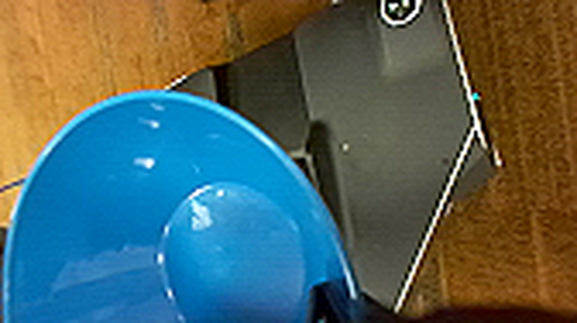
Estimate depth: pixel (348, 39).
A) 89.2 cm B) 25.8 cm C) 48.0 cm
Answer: C
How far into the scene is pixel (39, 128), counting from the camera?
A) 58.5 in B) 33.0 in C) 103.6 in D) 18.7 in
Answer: A
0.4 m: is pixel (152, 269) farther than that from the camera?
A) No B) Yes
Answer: A
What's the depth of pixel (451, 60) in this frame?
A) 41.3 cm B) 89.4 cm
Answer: A
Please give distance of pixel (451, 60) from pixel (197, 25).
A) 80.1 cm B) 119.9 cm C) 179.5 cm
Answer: A
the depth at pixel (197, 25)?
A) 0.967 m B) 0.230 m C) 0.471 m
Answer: A
